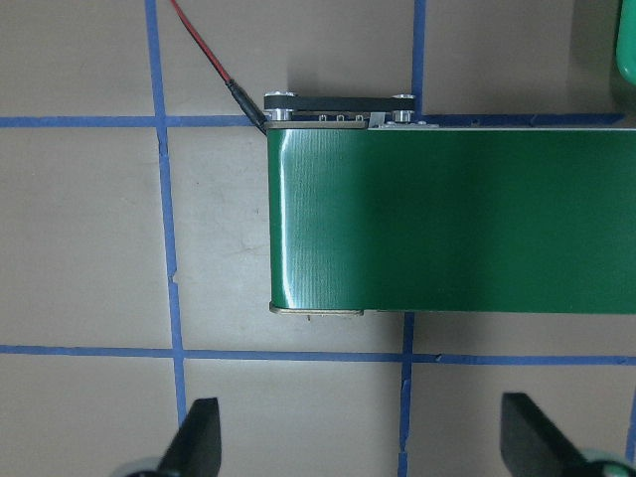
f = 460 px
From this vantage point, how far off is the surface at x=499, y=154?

approx. 35.6 centimetres

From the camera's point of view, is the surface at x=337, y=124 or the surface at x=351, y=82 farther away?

the surface at x=351, y=82

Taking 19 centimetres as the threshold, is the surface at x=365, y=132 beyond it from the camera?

yep

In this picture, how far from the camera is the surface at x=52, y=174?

approx. 44.8 centimetres

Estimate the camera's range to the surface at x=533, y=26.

approx. 39.9 centimetres

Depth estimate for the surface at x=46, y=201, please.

approx. 45.5 centimetres

